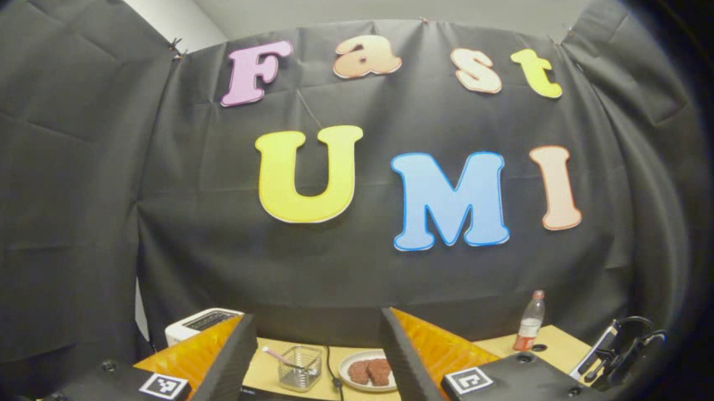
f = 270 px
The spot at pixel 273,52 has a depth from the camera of 37.9 in.
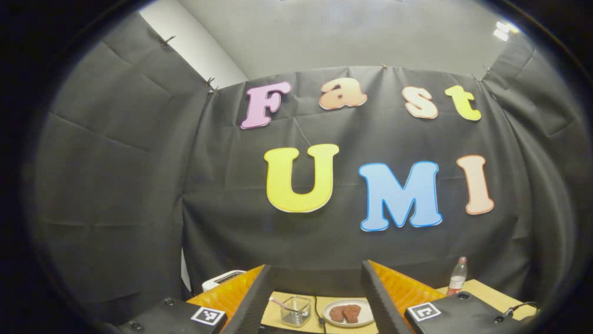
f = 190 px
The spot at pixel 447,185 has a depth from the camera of 25.4 in.
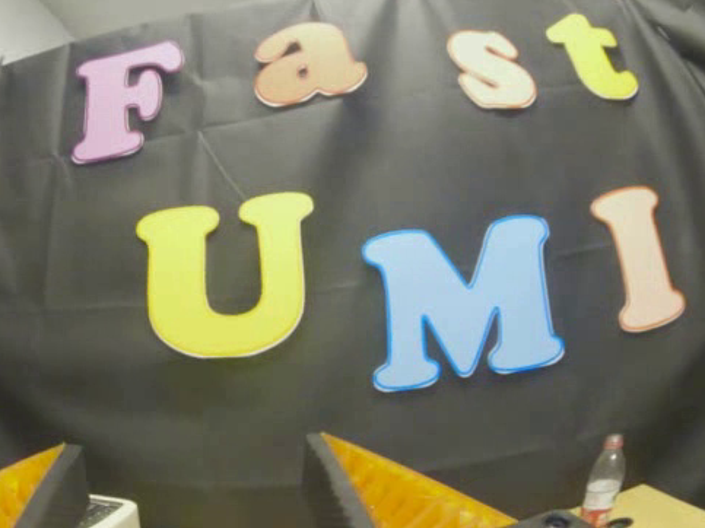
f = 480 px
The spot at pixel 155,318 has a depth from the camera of 32.2 in.
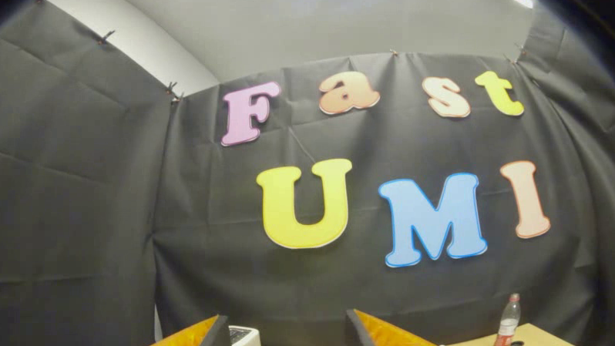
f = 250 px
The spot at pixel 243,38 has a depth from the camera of 93.7 in.
